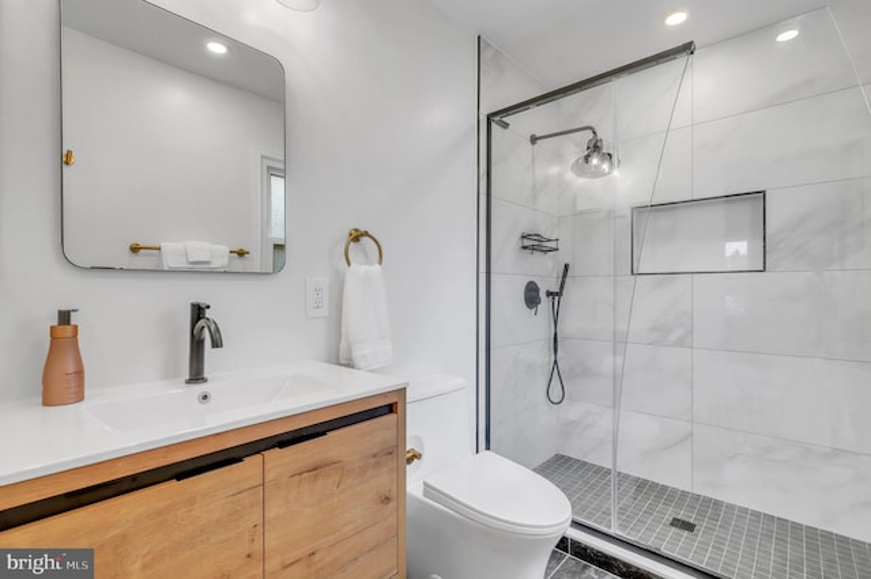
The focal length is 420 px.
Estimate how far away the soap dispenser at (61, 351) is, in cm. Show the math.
Opposite edges: (63, 309), (63, 405)
Physical size ≈ 21.3 cm
Size in pixels = 405 − 309 = 96 px
Depth = focal length × physical size ÷ size in pixels = 420 × 21.3 ÷ 96 = 93.2 cm
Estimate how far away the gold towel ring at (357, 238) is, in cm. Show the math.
Opposite edges: (343, 248), (382, 248)
Physical size ≈ 14.9 cm
Size in pixels = 382 − 343 = 39 px
Depth = focal length × physical size ÷ size in pixels = 420 × 14.9 ÷ 39 = 160.5 cm
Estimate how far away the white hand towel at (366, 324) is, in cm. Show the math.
Opposite edges: (366, 264), (366, 370)
Physical size ≈ 38.6 cm
Size in pixels = 370 − 264 = 106 px
Depth = focal length × physical size ÷ size in pixels = 420 × 38.6 ÷ 106 = 152.9 cm
